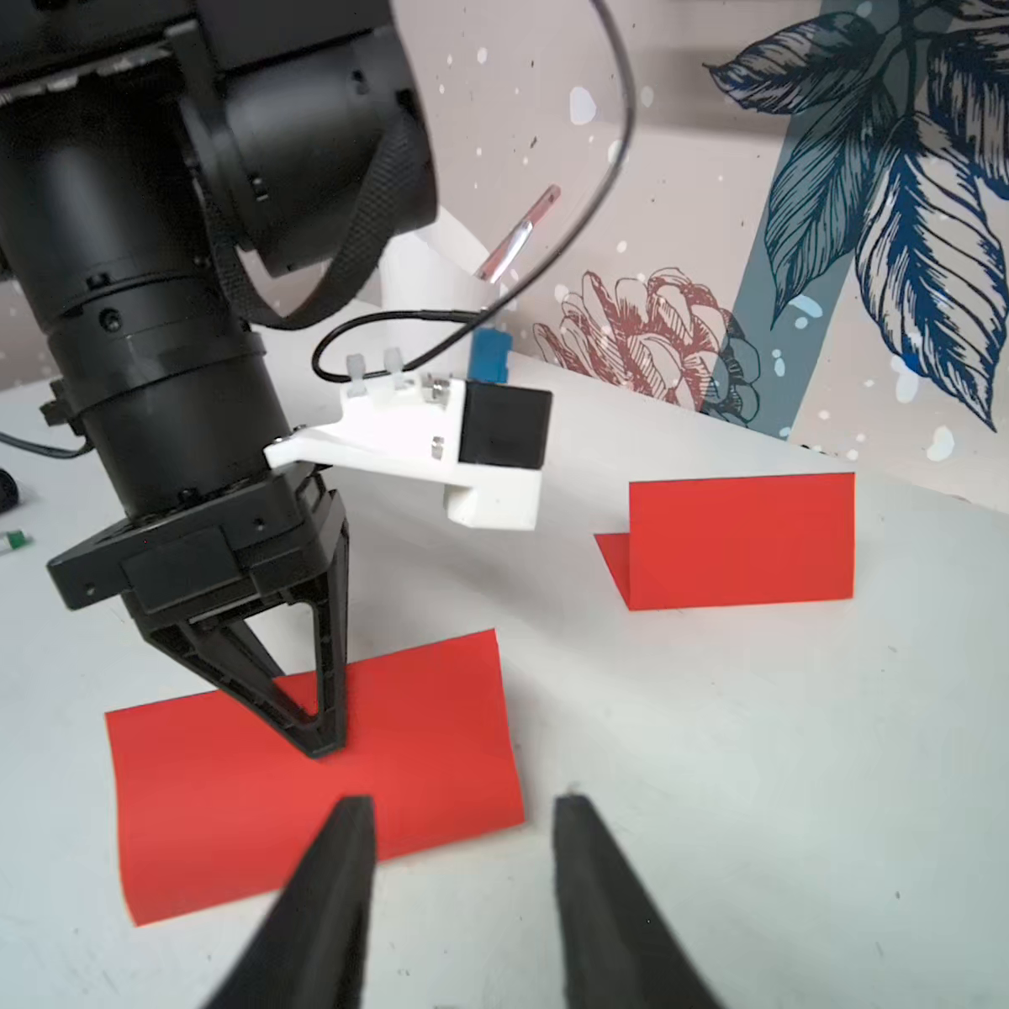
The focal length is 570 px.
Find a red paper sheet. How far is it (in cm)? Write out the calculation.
Location: (249, 822)
Endpoints: (117, 821), (509, 736)
Size in the image = sqrt((509 - 117)**2 + (821 - 736)**2) = 401 px
Real size ~ 13.7 cm
Depth = focal length * real size / size in the image = 570 * 13.7 / 401 = 19.5 cm
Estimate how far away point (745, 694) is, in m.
0.297
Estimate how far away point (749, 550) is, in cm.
34.3
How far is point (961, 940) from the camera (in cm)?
21.1
